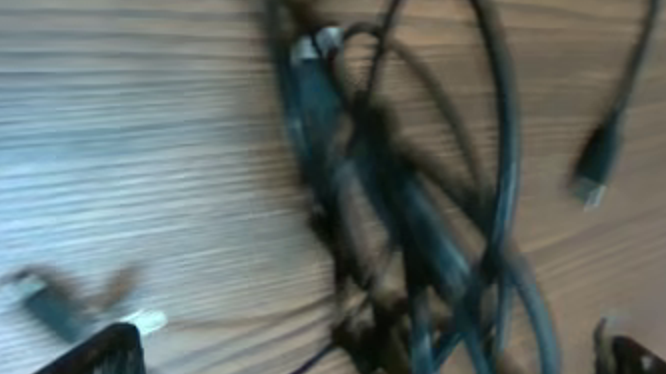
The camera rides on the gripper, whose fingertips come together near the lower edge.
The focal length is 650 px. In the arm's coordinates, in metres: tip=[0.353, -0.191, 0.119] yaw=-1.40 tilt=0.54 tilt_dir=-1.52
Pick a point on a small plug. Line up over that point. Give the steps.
Small plug: pixel (597, 163)
Where the gripper would land: (150, 56)
Error right in the picture ≈ 0.208 m
Error up in the picture ≈ -0.101 m
Picture right, in the arm's axes = (cos(yaw), sin(yaw)) = (cos(-1.40), sin(-1.40)) = (0.170, -0.985)
Picture up, in the arm's axes = (-sin(yaw), cos(yaw)) = (0.985, 0.170)
Move = error right * picture right + error up * picture up = 0.208 * (0.170, -0.985) + (-0.101) * (0.985, 0.170) = (-0.064, -0.222) m
Target = tip + move = (0.353, -0.191) + (-0.064, -0.222) = (0.289, -0.413) m
Length of the move = sqrt((-0.064)^2 + (-0.222)^2) = 0.231 m
Lined up to begin with (within 0.02 m)? 0.231 >= 0.02, so no
